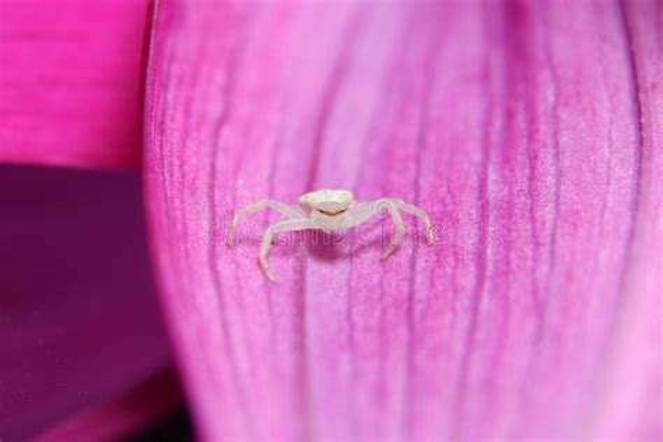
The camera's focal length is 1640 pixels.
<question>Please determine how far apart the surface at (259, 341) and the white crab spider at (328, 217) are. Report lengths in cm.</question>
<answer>1.4</answer>
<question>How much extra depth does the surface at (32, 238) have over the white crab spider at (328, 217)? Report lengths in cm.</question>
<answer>2.6</answer>
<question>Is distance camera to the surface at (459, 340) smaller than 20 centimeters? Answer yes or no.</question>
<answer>Yes</answer>
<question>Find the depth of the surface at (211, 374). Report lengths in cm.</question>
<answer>10.6</answer>
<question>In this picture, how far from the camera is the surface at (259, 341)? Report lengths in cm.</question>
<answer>10.8</answer>
